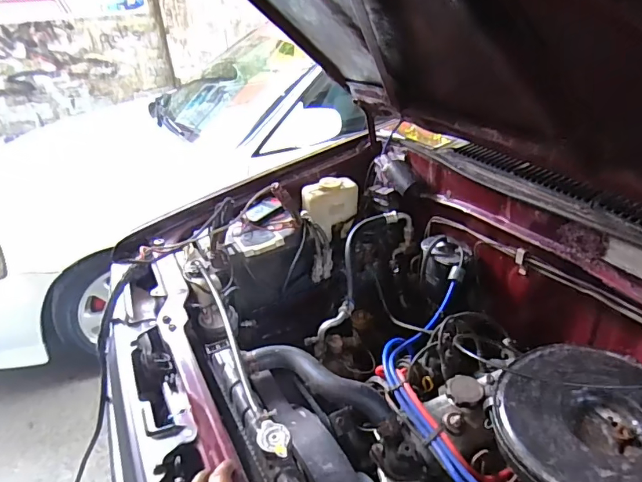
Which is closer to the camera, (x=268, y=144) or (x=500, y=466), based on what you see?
(x=500, y=466)

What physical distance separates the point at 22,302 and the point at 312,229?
1210 mm

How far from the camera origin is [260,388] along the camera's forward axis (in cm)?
78.1

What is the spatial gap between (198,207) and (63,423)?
961 mm

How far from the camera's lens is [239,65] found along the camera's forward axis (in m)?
2.72

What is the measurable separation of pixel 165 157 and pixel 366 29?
1.38m

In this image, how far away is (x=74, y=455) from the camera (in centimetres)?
149.2

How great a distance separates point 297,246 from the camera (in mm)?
1047

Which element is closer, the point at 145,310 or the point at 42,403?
the point at 145,310

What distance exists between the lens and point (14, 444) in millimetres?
1537

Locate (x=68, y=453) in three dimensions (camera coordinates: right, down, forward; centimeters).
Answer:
(-79.5, 67.1, 149.8)

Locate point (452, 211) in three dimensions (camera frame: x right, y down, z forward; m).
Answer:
(0.304, -0.068, 1.068)

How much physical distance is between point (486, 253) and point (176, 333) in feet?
2.15

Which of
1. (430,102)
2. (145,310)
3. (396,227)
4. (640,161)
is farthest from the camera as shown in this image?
(396,227)

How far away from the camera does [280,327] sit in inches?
46.32

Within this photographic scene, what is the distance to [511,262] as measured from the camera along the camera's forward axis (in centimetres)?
98.1

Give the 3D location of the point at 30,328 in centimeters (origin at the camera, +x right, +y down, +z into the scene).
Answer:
(-103.0, 31.0, 168.9)

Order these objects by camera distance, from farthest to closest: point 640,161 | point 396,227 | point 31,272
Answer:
1. point 31,272
2. point 396,227
3. point 640,161

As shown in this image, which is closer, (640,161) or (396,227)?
(640,161)

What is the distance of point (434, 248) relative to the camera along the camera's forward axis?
1.05 meters

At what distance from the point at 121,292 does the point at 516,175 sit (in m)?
0.81

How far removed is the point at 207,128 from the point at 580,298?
1784 millimetres

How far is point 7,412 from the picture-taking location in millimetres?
1662
